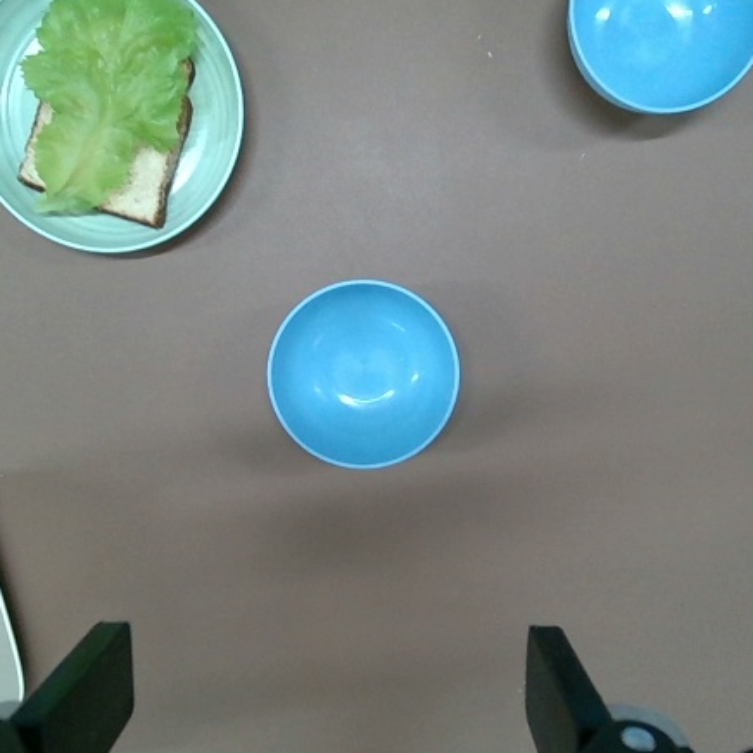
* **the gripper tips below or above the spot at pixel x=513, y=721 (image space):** Above
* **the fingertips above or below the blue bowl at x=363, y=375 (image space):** Below
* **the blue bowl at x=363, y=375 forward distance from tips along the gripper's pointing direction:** 346 mm
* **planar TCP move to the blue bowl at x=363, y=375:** Right by 1 mm; up by 41 mm
